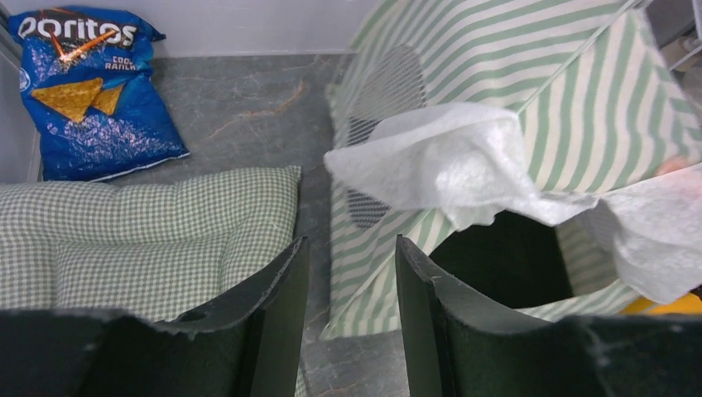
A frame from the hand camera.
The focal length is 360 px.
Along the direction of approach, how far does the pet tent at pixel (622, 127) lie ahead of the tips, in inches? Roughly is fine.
~6 in

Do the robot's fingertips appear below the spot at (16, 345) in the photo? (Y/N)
N

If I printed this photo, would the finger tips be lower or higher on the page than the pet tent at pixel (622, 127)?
lower

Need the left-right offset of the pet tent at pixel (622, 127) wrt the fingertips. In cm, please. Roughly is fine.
right by 22 cm

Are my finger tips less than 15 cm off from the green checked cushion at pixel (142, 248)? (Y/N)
N

